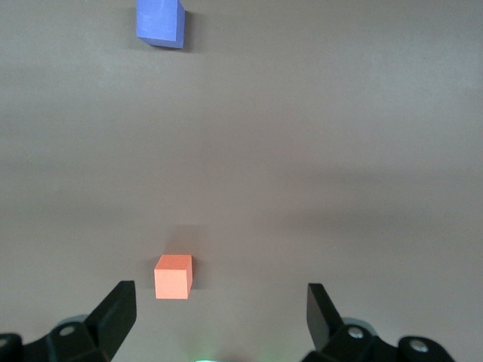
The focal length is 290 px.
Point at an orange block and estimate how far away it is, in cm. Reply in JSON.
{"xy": [173, 271], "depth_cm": 54.2}
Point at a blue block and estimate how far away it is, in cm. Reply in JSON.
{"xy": [160, 16], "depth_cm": 42.9}
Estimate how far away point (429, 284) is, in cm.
62.1
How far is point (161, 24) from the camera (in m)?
0.432
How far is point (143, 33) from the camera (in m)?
0.435
